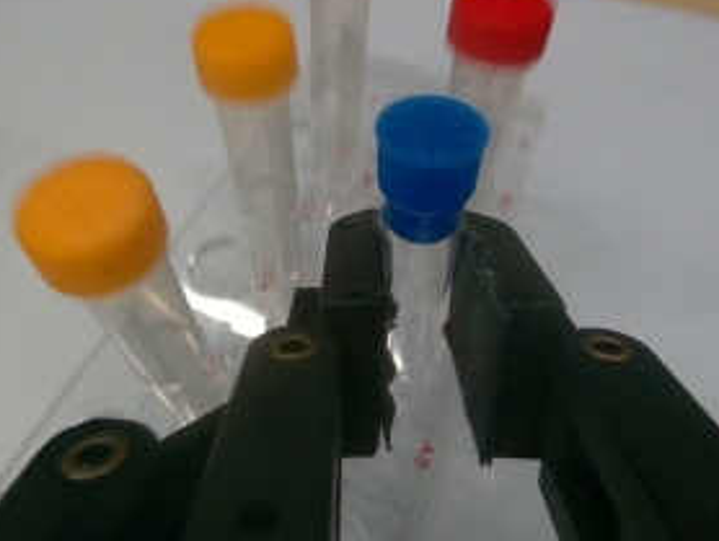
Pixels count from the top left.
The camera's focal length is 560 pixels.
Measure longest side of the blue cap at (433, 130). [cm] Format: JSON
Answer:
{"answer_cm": 2.0}
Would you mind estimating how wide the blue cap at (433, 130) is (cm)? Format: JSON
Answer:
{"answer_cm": 1.2}
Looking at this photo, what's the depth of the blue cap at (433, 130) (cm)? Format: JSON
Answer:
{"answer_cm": 6.7}
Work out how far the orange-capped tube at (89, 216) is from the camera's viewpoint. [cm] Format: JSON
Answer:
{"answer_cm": 8.2}
